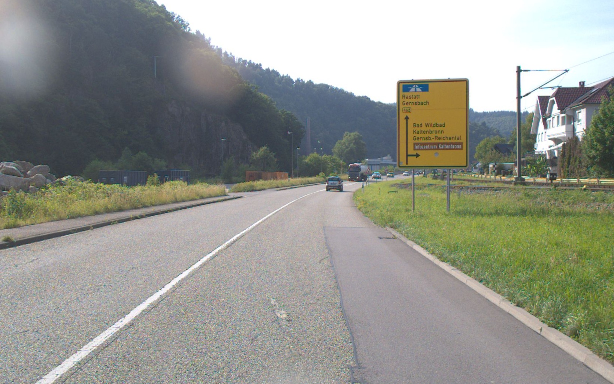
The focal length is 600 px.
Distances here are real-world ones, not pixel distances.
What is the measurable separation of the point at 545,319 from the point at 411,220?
12673 millimetres

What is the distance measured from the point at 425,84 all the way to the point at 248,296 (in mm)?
15016

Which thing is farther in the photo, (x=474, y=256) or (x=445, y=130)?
(x=445, y=130)

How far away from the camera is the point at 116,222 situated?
18.8m

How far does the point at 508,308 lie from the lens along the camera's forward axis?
7.32 m

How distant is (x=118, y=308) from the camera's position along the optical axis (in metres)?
7.25

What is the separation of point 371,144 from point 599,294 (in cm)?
1557

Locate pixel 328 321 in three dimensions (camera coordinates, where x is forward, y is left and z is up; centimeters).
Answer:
(672, -24, -136)

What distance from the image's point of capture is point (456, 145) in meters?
21.3

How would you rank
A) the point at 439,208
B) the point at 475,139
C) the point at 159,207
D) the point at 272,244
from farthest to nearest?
1. the point at 159,207
2. the point at 439,208
3. the point at 475,139
4. the point at 272,244

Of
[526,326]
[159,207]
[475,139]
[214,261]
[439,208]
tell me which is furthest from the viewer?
[159,207]

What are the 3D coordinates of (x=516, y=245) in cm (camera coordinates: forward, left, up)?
(1118, -387, -95)

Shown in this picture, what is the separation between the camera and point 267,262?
11409mm

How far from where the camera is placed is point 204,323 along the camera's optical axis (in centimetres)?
654

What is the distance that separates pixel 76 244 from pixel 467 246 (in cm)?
853

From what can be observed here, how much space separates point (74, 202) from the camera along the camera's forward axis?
21.6m

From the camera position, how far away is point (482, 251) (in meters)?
10.9

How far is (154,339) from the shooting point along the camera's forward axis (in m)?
5.89

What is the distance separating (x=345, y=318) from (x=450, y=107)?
51.2ft

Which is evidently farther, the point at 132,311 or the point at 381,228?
the point at 381,228

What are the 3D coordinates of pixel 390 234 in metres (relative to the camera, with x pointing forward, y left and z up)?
(17.72, -2.45, -1.19)

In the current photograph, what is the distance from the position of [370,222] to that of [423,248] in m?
9.08

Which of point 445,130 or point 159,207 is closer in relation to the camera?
point 445,130
